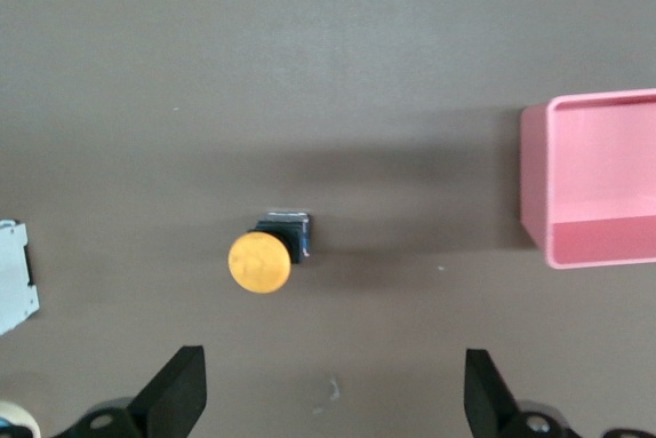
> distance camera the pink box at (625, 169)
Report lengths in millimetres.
339 millimetres
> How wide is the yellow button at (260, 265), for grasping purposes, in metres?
0.04 metres
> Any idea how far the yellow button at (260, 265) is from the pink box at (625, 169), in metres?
0.28 metres
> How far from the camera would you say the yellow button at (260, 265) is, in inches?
11 inches
